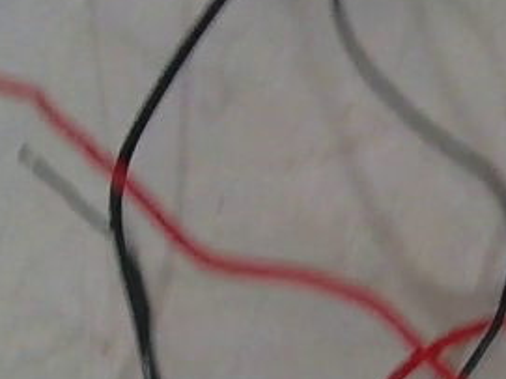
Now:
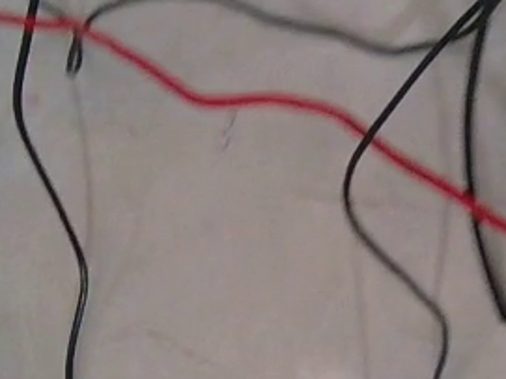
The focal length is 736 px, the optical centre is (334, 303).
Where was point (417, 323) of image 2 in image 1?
out of view
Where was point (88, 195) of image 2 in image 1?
out of view
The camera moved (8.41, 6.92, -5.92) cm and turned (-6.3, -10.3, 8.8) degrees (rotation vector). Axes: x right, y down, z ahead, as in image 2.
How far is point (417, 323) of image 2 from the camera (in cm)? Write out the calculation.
Match in image 1: out of view, so can't triangulate
Estimated depth ≈ 19.5 cm
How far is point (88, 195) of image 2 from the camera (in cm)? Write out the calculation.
Match in image 1: out of view, so can't triangulate
Estimated depth ≈ 25.4 cm
